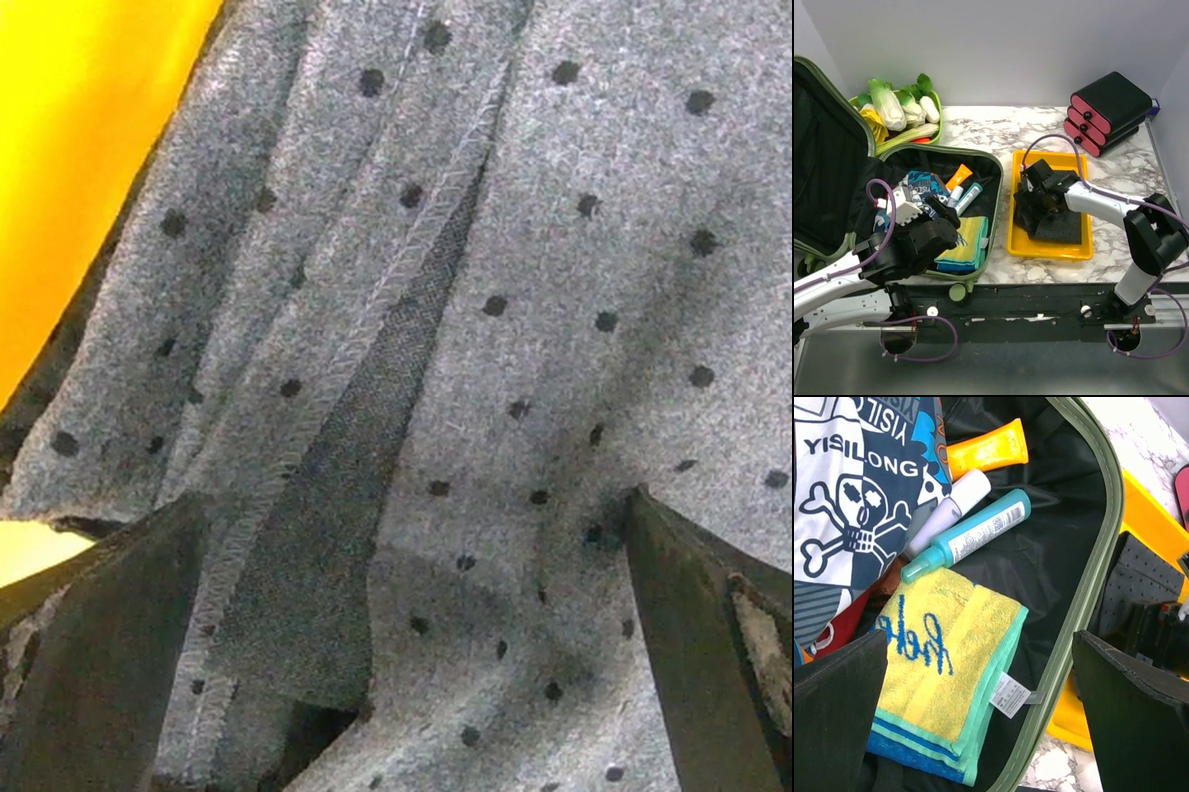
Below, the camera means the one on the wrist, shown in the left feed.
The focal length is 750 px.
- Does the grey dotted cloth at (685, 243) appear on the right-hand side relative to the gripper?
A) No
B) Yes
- B)
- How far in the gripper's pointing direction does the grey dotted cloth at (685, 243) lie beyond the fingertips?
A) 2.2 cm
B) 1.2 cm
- A)
